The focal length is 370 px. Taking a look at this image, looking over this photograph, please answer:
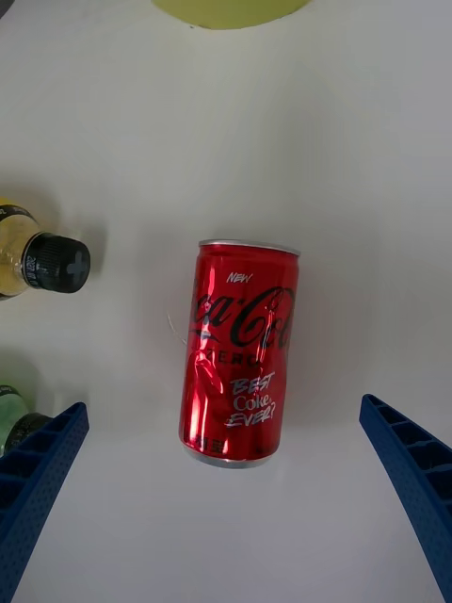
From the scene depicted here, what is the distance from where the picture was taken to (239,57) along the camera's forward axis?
8.57 inches

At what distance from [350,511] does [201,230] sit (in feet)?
0.604

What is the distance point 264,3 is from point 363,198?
0.398ft

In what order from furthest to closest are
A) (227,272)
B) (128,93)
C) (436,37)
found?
(128,93) → (436,37) → (227,272)

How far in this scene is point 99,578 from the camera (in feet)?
0.779

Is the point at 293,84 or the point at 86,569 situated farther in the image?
the point at 86,569

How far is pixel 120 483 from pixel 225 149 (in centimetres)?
21.8

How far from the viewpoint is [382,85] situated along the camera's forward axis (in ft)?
0.666

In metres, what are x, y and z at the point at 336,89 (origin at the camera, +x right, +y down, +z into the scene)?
(0.063, -0.121, 0.208)

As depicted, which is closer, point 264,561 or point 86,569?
point 264,561

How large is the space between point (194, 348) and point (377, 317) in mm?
104

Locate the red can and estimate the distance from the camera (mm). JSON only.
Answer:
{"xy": [238, 353], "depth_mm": 165}

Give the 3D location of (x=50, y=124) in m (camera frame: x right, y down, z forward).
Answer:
(-0.115, -0.117, 0.241)

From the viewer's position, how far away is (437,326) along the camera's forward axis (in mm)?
199

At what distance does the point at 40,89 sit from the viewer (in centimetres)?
24.3

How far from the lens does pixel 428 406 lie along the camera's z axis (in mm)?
200

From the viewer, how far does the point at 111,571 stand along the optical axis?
0.773 feet

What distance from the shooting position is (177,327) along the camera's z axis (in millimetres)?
226
